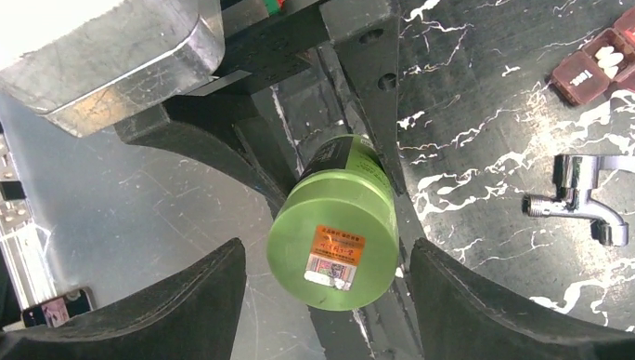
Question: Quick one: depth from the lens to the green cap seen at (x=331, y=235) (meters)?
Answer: 0.145

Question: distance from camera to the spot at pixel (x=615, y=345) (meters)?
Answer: 0.041

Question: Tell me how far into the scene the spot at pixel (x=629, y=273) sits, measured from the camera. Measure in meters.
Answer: 0.342

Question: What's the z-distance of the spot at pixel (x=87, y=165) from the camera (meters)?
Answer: 0.571

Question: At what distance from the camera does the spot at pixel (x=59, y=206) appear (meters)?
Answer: 0.595

